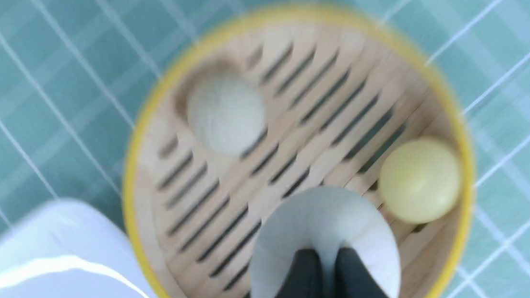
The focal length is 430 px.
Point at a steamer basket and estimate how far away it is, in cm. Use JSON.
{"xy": [353, 93], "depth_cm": 32.7}
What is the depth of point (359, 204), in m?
0.126
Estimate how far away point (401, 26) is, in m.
0.359
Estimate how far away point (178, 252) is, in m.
0.311
